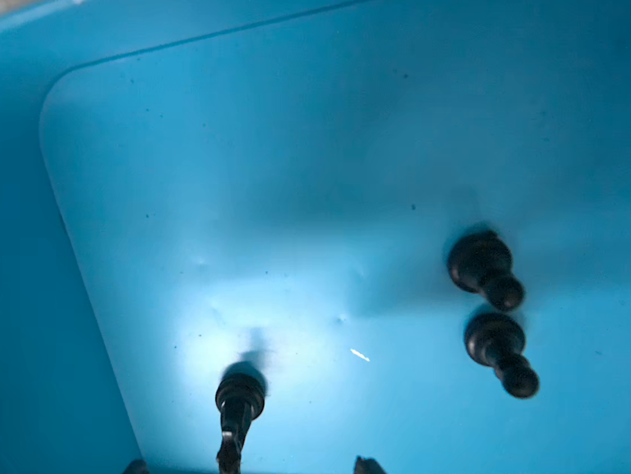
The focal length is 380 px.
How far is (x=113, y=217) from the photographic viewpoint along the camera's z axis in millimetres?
115

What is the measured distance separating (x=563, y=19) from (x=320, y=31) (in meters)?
0.054

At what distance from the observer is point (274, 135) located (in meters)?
0.108

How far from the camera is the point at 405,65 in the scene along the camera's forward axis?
0.103 metres

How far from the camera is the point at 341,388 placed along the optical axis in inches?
5.24

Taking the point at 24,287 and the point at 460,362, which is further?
the point at 460,362

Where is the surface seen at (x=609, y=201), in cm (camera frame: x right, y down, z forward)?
(7.3, -0.8, 11.2)

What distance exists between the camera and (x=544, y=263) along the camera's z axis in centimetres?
11.8

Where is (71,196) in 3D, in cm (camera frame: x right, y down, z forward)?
(-7.9, -1.2, 11.3)

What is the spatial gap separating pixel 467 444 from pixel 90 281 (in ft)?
0.464

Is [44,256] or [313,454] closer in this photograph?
[44,256]

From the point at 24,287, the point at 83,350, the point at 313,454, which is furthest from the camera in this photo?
the point at 313,454

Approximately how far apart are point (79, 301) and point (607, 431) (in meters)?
0.176

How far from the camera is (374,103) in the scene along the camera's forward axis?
0.105 m

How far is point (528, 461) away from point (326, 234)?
101 mm

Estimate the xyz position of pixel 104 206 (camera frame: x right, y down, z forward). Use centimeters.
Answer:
(-6.8, -0.9, 11.4)

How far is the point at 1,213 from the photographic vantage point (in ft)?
0.294

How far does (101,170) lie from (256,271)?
2.25 inches

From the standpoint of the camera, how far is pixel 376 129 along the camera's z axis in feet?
0.352

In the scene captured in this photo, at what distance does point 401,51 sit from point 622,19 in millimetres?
46

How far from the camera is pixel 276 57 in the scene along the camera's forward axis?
0.102 m

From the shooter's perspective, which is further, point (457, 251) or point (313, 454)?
point (313, 454)

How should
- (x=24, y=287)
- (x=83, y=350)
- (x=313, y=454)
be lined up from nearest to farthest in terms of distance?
(x=24, y=287) → (x=83, y=350) → (x=313, y=454)
